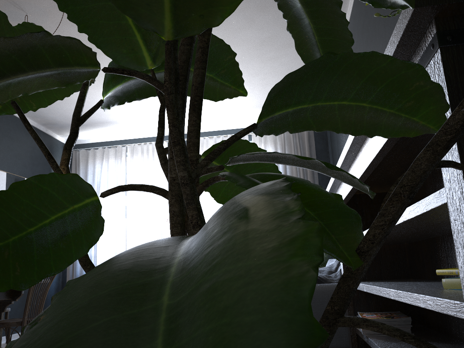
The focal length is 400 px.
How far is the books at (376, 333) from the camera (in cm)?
204.0
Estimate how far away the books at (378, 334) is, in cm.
203.7
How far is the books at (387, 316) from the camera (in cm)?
204.4
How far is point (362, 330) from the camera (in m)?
2.038
